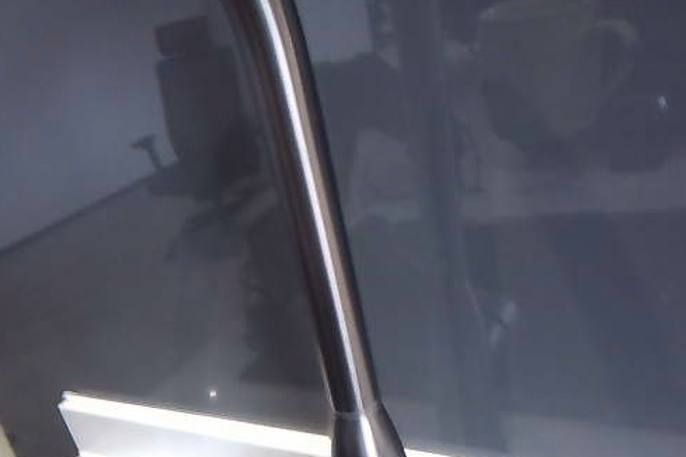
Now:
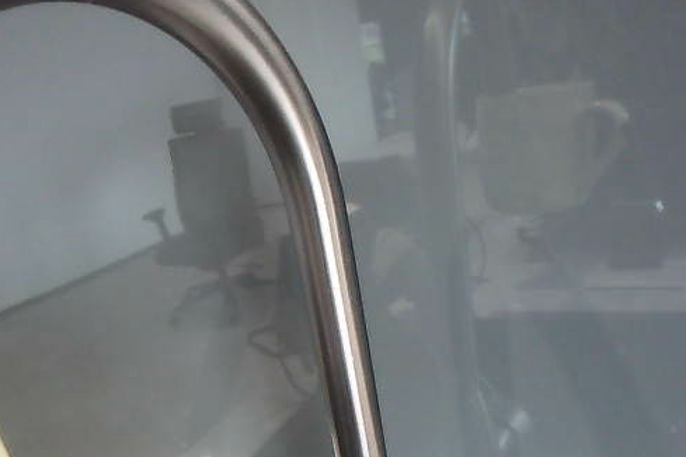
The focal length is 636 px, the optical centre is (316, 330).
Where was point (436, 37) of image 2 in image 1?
out of view
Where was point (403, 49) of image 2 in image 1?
out of view
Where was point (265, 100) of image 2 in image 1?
out of view
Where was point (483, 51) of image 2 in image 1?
out of view
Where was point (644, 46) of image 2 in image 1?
out of view
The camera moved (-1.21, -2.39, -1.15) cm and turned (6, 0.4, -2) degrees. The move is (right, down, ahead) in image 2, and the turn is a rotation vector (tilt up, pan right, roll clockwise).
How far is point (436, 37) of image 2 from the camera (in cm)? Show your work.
Same point in image 1: out of view, so can't triangulate
Depth ~ 27.1 cm
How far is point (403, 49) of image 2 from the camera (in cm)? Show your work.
Same point in image 1: out of view, so can't triangulate
Depth ~ 28.0 cm
